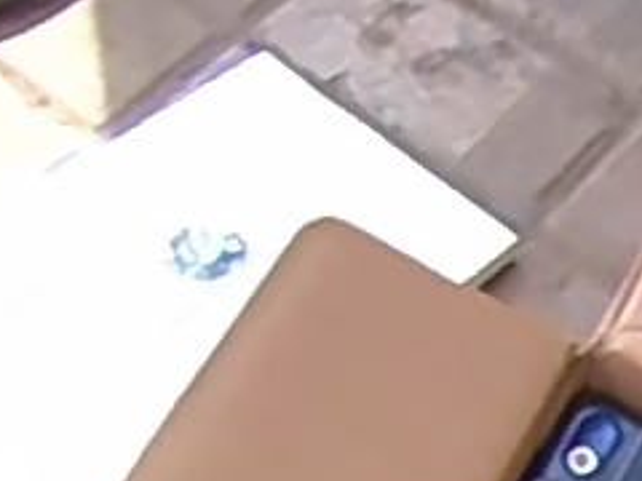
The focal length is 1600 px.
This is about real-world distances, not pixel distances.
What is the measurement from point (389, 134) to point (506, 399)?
34.7 centimetres

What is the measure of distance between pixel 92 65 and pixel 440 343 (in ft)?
1.336

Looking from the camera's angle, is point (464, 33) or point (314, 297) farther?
point (464, 33)

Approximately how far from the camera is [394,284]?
19.37 inches

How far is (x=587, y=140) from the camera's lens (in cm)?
80.7

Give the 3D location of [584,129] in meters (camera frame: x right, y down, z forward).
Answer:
(0.134, -0.057, 0.812)

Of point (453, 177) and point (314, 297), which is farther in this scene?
point (453, 177)

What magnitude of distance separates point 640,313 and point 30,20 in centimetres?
46.0

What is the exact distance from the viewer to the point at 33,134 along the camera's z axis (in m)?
0.826

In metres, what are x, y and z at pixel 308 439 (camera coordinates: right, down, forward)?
(-0.003, 0.057, 0.455)

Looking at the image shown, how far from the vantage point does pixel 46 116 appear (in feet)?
2.744

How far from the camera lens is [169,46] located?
0.859m

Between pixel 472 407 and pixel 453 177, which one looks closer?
pixel 472 407

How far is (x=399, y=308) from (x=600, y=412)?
0.265 ft

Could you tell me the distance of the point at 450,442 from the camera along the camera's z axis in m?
0.472

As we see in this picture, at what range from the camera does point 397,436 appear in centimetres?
46.5

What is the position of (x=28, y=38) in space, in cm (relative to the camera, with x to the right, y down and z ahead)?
(-15.1, -10.5, 85.2)

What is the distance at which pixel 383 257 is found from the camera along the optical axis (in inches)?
19.60

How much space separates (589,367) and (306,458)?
0.362 feet

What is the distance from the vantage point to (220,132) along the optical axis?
803 millimetres

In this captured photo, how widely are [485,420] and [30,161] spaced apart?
15.49 inches
